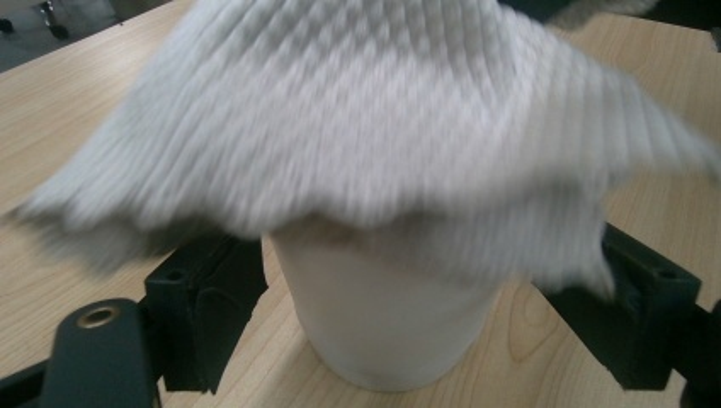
What's the range from the camera to the spot at pixel (682, 356) (millimeters)? A rough figure will do. Return JSON.
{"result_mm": 66}
Do you have the cloth in sight? Return JSON.
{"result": true}
distance from camera to the white cup near (386, 335) (millimeters)? A rough figure will do. Return JSON.
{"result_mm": 117}
The spot at pixel (441, 235) vs the spot at pixel (38, 167): is the first one farther from the camera? Return JSON.
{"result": false}
